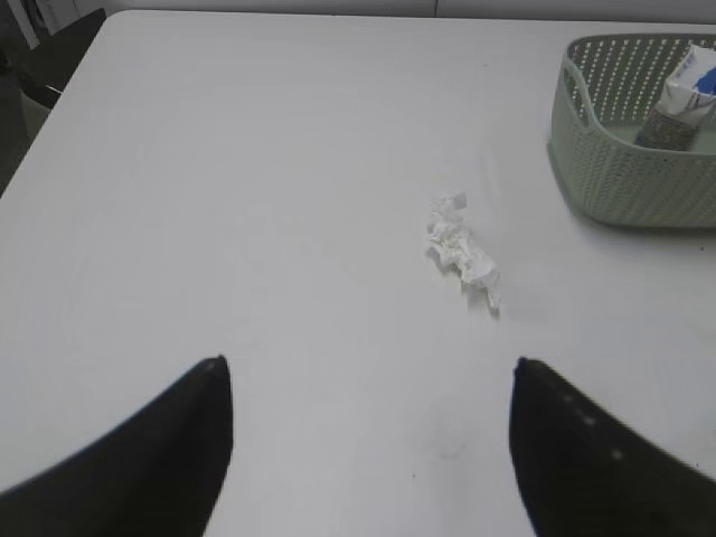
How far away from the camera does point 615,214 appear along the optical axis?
43.4 cm

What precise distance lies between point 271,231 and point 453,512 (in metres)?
0.245

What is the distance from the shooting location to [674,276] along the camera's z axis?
426 mm

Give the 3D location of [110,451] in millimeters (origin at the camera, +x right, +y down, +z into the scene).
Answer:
(-37, 29, 81)

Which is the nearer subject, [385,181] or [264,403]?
[264,403]

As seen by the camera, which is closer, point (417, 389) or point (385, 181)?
point (417, 389)

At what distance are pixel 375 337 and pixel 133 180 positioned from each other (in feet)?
0.843

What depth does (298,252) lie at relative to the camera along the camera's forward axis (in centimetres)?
43.2

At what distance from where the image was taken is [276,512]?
314mm

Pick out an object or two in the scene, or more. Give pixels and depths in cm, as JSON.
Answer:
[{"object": "milk", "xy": [685, 96], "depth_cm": 39.7}, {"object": "basket", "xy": [627, 179], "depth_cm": 40.1}]

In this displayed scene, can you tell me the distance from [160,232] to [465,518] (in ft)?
0.998

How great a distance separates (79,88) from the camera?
1.828 ft

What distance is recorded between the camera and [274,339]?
383 millimetres

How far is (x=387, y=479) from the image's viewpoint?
1.071ft

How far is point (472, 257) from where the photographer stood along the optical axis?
15.86 inches

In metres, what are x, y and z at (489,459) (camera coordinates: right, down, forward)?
(0.078, 0.125, 0.335)

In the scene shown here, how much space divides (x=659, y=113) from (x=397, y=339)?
259 millimetres

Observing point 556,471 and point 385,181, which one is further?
point 385,181
